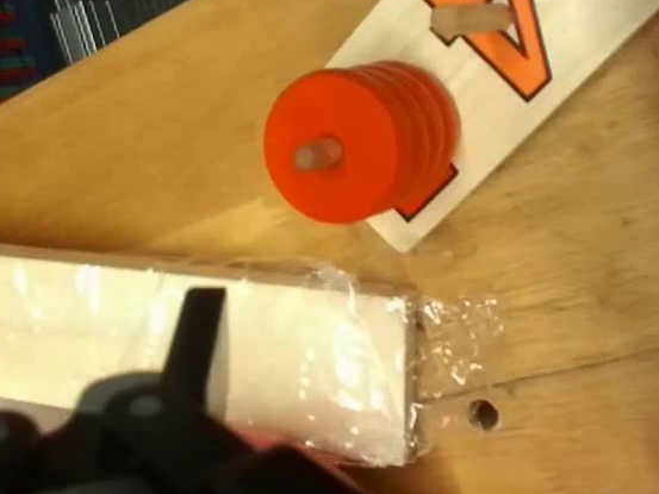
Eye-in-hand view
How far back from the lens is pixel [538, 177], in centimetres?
23.9 centimetres.

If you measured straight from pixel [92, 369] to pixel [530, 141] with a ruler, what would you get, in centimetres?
16.0 centimetres.

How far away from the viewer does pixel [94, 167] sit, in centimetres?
30.4 centimetres.

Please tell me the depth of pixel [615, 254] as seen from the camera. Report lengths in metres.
0.235 metres.

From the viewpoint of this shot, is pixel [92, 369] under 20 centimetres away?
No.

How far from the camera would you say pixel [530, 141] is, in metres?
0.237 metres.

